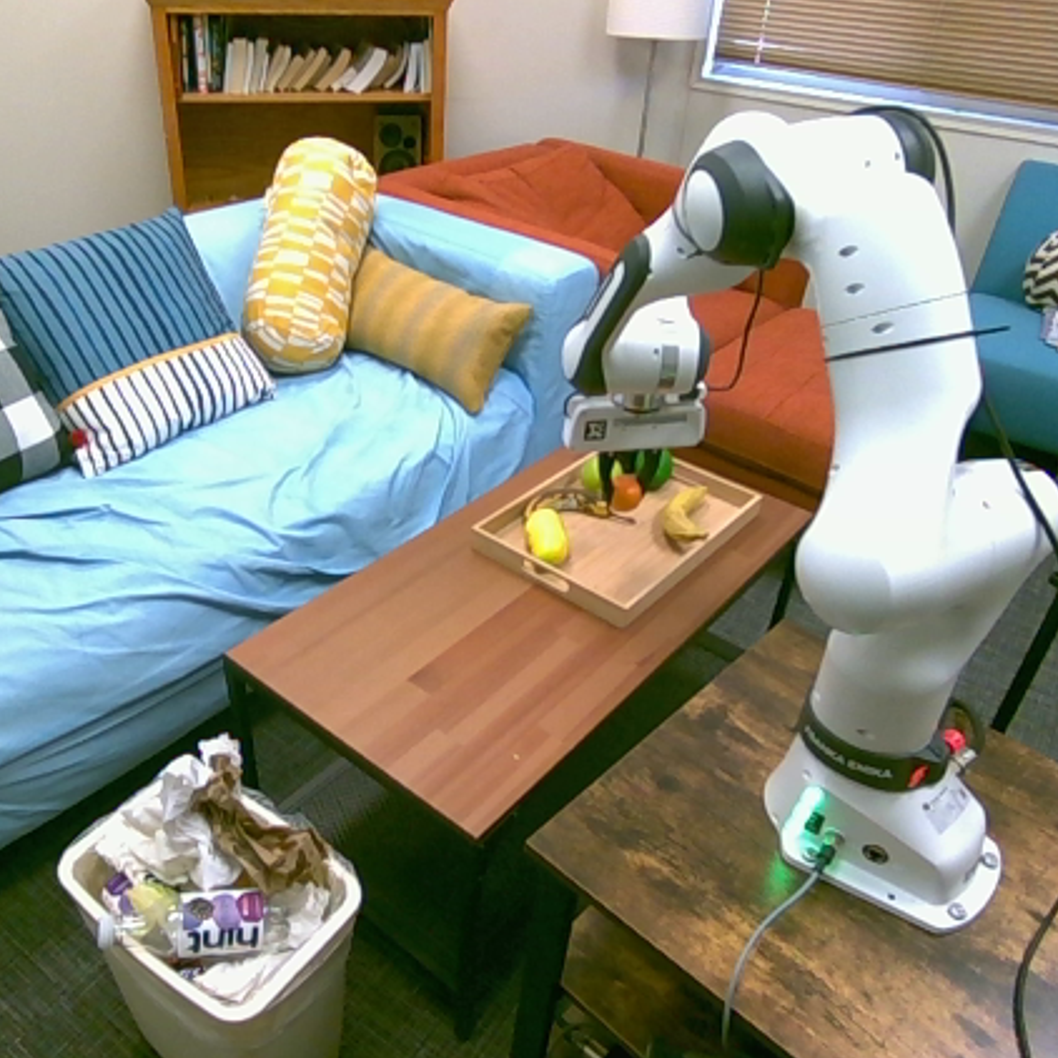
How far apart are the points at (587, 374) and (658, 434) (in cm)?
24.2
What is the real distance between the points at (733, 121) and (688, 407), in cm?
50.6
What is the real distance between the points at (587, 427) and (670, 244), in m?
0.373
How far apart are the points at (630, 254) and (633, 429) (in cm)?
35.4
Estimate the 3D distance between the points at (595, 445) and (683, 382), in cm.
19.6
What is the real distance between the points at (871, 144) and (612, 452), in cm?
64.0
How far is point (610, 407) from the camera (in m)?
1.367
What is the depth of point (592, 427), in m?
1.380
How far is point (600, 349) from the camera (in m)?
1.175
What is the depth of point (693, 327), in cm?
121.8
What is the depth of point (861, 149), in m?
0.815
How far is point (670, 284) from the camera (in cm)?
106.0
